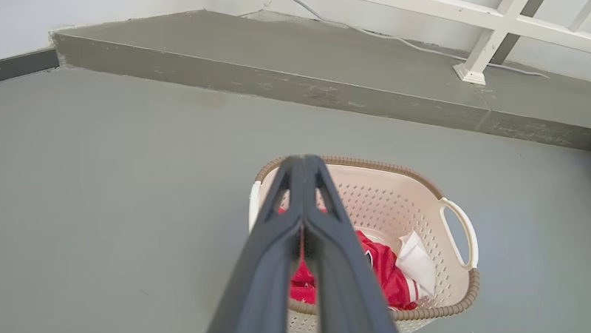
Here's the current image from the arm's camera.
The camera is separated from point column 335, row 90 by 85.3cm.
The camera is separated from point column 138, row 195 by 60.9cm.
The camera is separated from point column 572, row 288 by 65.6cm.
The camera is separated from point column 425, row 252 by 55.3cm.
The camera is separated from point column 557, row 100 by 102.5cm.
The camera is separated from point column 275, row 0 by 102.9cm.
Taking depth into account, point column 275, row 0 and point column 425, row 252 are 81.9cm apart.
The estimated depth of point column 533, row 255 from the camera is 69.2cm.
